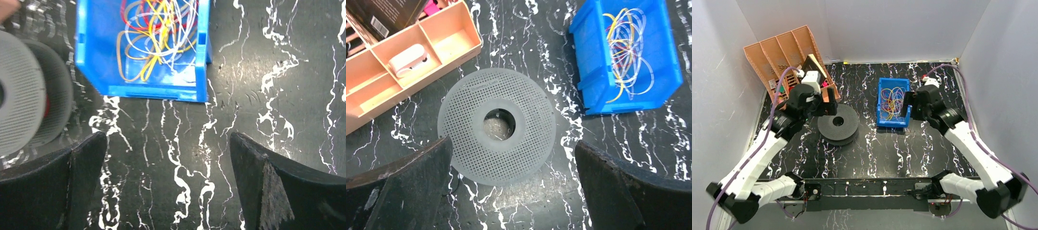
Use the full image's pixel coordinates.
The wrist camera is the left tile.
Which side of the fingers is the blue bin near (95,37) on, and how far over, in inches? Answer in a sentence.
The left-right offset of the blue bin near (95,37) with respect to the end effector is 3.6 inches left.
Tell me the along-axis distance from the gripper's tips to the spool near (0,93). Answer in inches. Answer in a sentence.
The along-axis distance from the fingertips to the spool near (0,93) works out to 6.6 inches.
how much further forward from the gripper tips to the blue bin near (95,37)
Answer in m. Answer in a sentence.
The remaining forward travel before the fingers are even with the blue bin near (95,37) is 0.164 meters.
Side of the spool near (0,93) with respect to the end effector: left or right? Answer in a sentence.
Aligning the TCP with the spool near (0,93) requires a shift to the left.
